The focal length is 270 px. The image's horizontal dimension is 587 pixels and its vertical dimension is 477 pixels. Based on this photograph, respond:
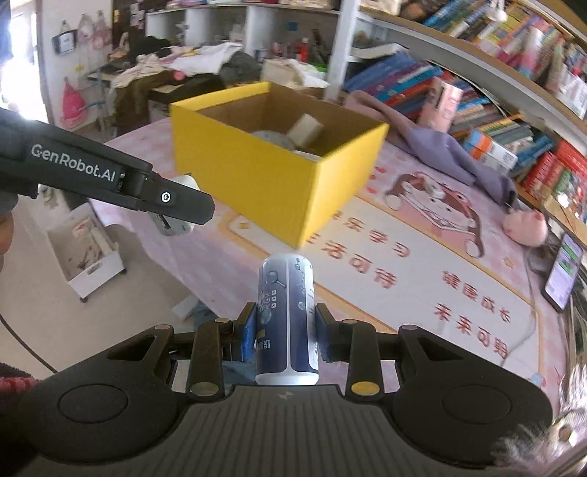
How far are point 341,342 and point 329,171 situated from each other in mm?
210

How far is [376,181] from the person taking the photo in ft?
1.51

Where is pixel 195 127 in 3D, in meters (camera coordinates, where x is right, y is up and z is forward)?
(-0.111, 0.146, 0.306)

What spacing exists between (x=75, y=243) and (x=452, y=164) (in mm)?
1514

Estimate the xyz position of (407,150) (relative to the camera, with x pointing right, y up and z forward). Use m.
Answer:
(0.291, 0.224, 0.576)

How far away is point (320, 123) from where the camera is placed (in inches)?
16.64

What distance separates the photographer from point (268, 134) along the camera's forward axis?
0.44 m

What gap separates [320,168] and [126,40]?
2.42 meters

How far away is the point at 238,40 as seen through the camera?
33.19 inches

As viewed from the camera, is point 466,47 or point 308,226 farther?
point 466,47

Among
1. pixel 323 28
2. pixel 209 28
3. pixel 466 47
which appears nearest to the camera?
pixel 466 47

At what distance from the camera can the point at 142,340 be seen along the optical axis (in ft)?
0.25

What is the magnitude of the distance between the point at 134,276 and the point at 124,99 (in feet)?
2.39

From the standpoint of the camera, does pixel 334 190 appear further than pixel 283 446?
Yes

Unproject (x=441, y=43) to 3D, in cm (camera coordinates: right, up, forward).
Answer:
(42.5, 54.4, 49.6)

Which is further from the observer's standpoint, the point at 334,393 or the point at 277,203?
the point at 277,203

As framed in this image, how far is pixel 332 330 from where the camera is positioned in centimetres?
9.3

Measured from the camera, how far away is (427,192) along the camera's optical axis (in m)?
0.47

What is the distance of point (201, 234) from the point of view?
0.32 m

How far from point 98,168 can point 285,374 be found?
10.2 centimetres

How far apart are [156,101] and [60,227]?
0.89 metres

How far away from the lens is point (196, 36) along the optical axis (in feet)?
3.12

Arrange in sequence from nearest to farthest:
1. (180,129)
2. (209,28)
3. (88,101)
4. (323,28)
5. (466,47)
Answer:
(180,129) → (466,47) → (323,28) → (209,28) → (88,101)
